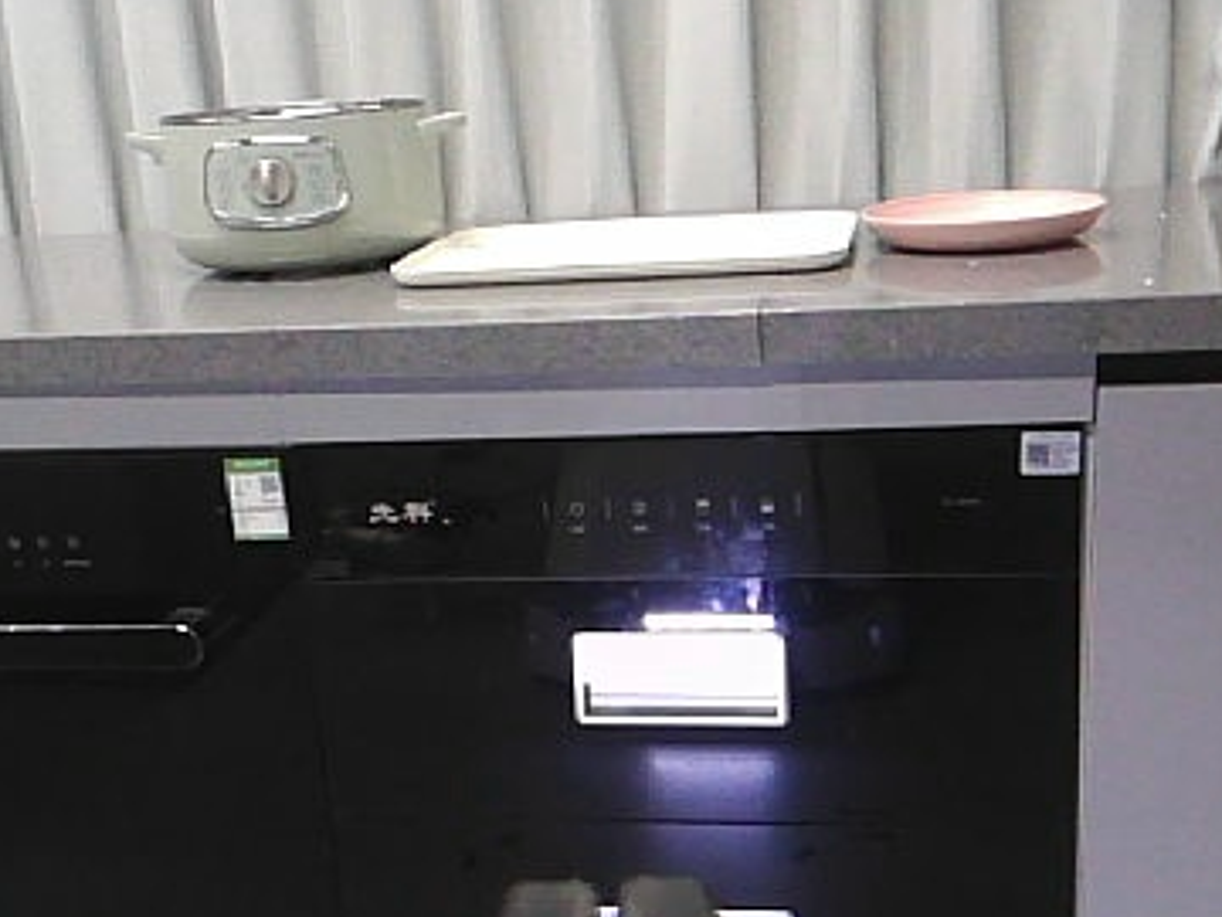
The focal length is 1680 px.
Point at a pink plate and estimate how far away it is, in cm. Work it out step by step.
Position in the image: (945, 222)
Edge pixels: (863, 220), (1098, 220)
Apparent size = 1098 − 863 = 235 px
Physical size ≈ 18.5 cm
Depth = focal length × physical size / apparent size = 1680 × 18.5 / 235 = 132.3 cm
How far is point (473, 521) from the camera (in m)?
1.27
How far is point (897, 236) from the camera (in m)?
1.36
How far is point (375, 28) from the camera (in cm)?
177.3
